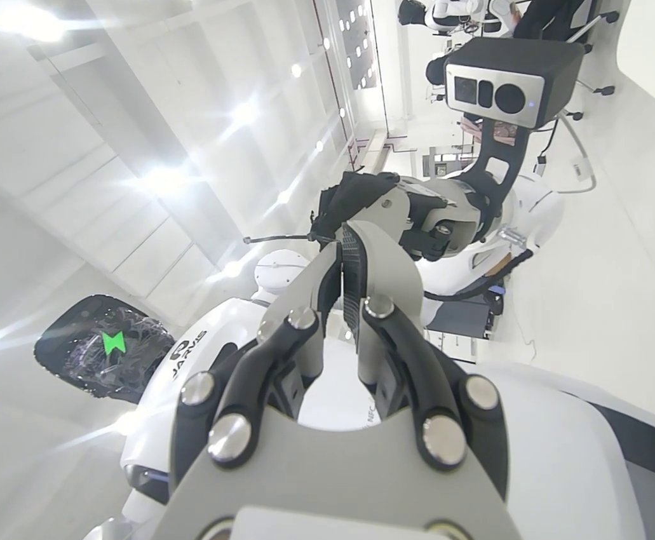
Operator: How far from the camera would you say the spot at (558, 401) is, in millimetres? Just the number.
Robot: 307
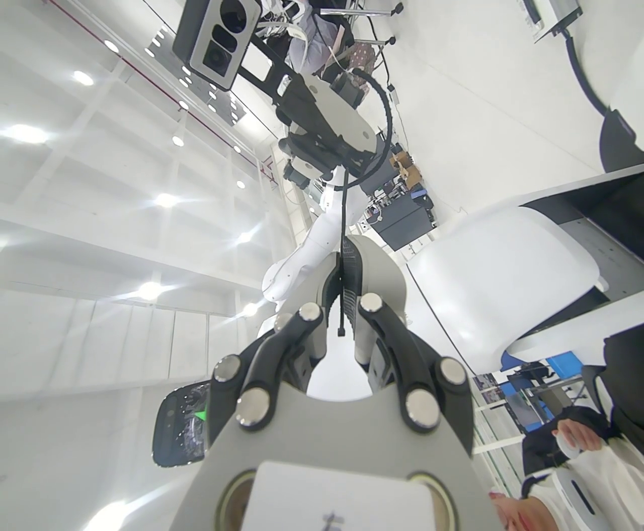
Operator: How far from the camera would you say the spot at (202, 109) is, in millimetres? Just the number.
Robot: 6586
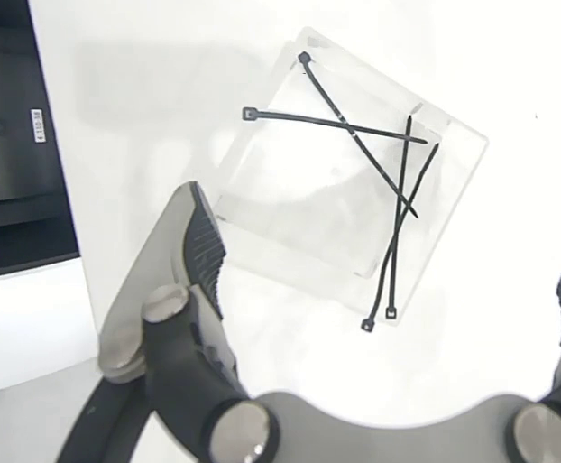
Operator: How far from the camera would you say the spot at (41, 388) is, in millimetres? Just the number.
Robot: 970
